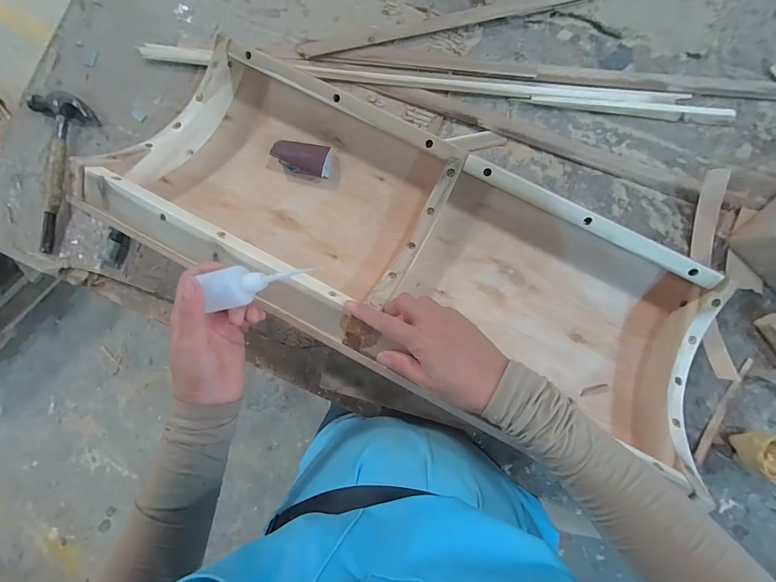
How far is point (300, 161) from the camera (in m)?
0.456
